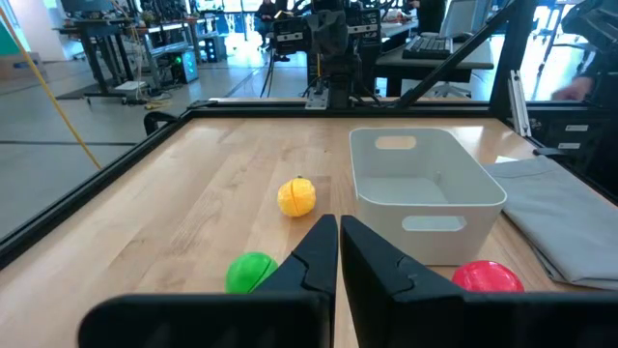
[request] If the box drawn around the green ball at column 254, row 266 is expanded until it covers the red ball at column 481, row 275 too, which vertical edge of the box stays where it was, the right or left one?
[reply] left
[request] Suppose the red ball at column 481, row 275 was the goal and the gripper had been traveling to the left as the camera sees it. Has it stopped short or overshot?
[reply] overshot
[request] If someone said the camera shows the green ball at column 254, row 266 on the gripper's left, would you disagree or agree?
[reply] agree
